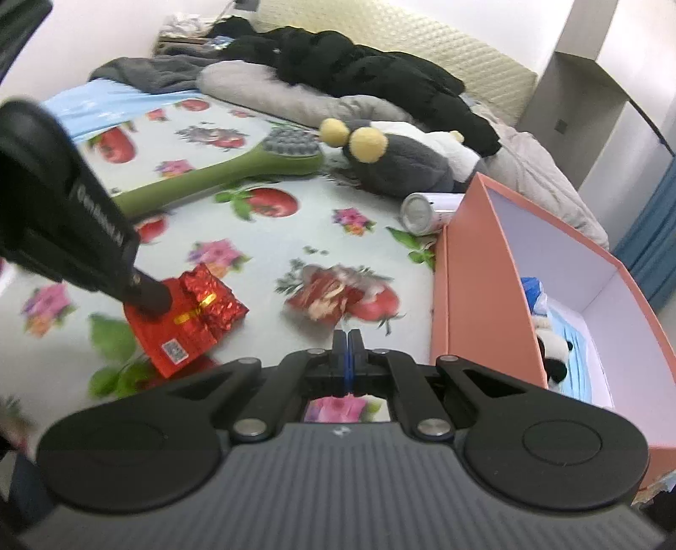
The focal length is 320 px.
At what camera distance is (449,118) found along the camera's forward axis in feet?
1.912

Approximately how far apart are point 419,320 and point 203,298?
0.206 metres

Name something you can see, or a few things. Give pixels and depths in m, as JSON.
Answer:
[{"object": "small panda toy", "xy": [555, 356], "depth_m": 0.228}, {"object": "grey pillow", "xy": [271, 93], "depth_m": 0.620}, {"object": "salmon-pink box", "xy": [478, 297], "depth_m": 0.231}, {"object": "white can", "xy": [426, 211], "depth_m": 0.409}]

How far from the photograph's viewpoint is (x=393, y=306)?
0.312m

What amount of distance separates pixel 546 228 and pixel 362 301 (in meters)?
0.289

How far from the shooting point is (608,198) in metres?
1.522

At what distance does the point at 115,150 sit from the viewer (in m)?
0.330

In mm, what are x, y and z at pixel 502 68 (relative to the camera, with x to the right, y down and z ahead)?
(1018, -1240, 1521)

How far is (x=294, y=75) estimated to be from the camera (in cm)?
66.3

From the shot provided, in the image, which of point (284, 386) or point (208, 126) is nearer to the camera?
point (284, 386)

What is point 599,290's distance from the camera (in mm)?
389

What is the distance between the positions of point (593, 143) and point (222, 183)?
216.2cm

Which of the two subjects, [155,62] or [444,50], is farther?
[444,50]

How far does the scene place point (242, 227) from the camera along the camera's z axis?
330 mm

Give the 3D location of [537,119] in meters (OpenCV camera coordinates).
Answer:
(1.346, -0.997, 1.696)

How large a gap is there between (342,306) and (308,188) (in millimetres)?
232

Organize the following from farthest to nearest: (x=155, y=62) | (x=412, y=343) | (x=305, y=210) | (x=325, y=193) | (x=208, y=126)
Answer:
1. (x=155, y=62)
2. (x=208, y=126)
3. (x=325, y=193)
4. (x=305, y=210)
5. (x=412, y=343)

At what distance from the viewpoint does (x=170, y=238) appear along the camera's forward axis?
0.279 metres
